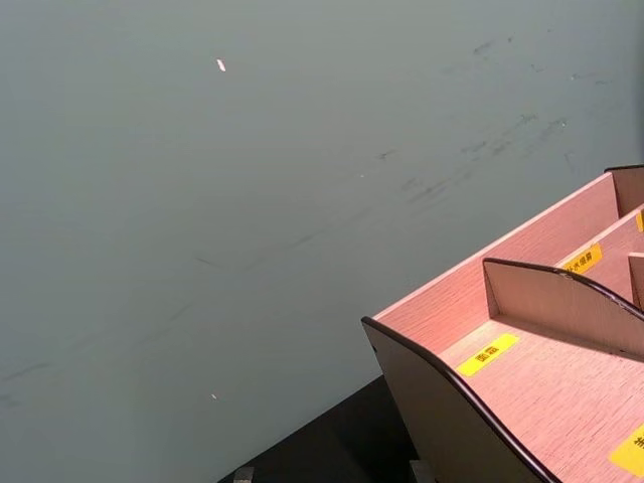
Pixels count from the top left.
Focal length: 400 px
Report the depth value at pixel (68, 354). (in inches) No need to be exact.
About 14 in.
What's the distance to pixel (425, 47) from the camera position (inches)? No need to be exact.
Looks like 16 in.
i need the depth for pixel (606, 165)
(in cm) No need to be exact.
Estimated at 51 cm.
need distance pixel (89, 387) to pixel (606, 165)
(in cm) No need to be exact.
They're about 65 cm apart.
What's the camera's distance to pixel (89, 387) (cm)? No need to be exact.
Looks like 36 cm.
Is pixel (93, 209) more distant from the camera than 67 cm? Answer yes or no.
No
